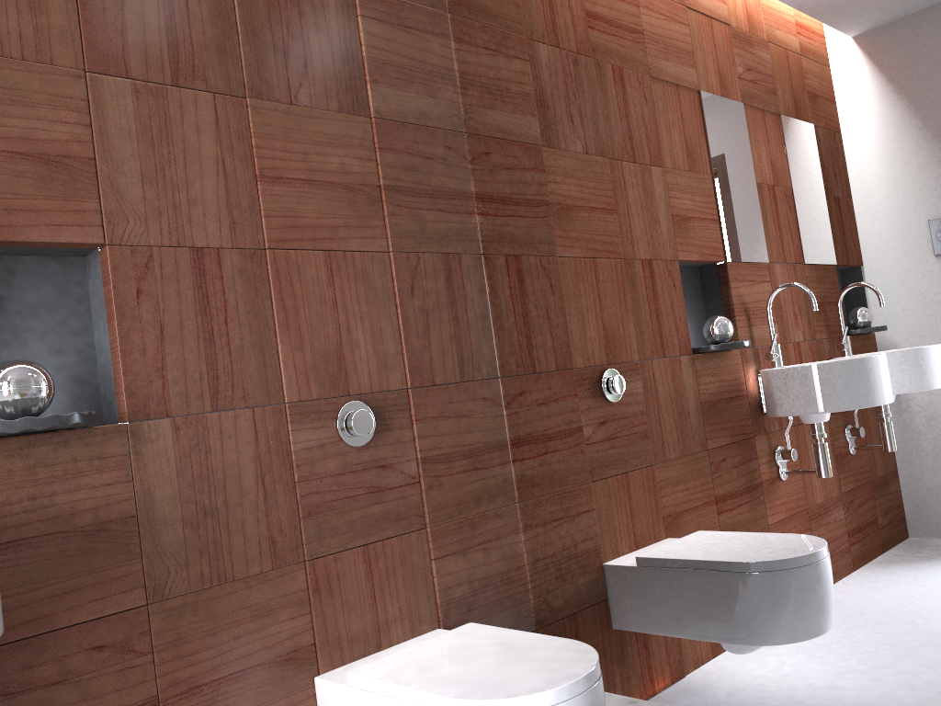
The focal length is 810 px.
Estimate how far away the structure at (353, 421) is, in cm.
173.7
